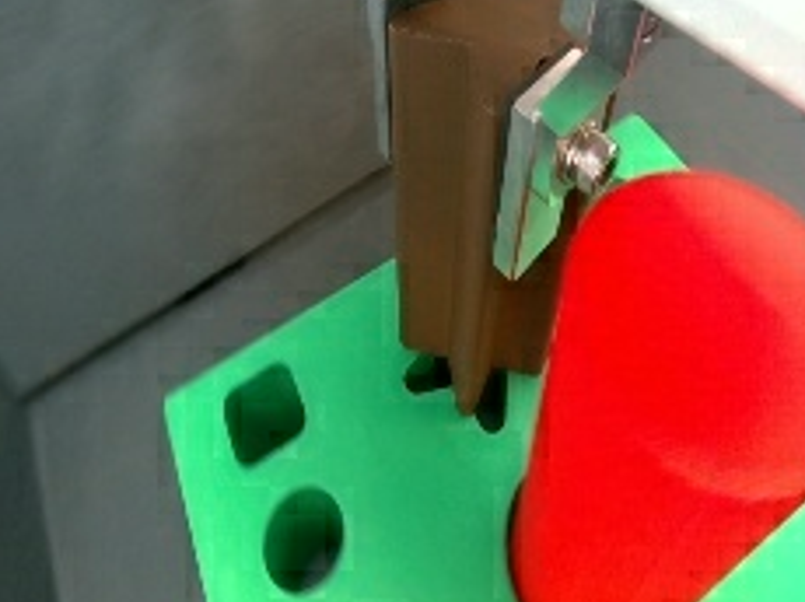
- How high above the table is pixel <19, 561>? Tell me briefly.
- Measured up from the table, pixel <19, 561> is at 0.018 m.
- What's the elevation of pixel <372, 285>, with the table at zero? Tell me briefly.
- Measured up from the table, pixel <372, 285> is at 0.049 m.
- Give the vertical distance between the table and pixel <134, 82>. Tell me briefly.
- Pixel <134, 82> is 0.066 m above the table.
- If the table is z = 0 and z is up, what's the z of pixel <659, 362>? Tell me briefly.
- Measured up from the table, pixel <659, 362> is at 0.150 m.
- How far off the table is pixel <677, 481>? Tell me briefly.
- Pixel <677, 481> is 0.147 m above the table.
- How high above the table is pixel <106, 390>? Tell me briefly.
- Pixel <106, 390> is 0.000 m above the table.
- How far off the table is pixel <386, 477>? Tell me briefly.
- Relative to the table, the height of pixel <386, 477> is 0.049 m.
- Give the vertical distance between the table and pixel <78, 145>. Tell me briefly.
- Measured up from the table, pixel <78, 145> is at 0.058 m.
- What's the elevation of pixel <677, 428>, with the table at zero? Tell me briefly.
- Relative to the table, the height of pixel <677, 428> is 0.150 m.
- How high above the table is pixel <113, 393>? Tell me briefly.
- Pixel <113, 393> is 0.000 m above the table.
